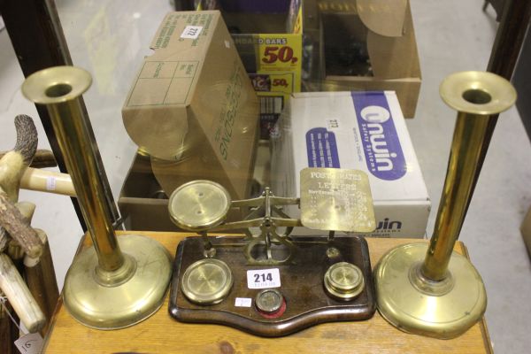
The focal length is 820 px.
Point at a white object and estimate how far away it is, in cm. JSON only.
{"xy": [354, 148], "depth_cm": 121.7}
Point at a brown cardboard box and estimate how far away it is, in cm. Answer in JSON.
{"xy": [195, 104], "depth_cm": 108.9}
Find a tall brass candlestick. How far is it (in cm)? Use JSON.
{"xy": [435, 265], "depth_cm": 88.0}
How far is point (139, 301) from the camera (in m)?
0.908
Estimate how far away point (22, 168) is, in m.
0.936
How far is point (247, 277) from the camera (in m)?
0.931
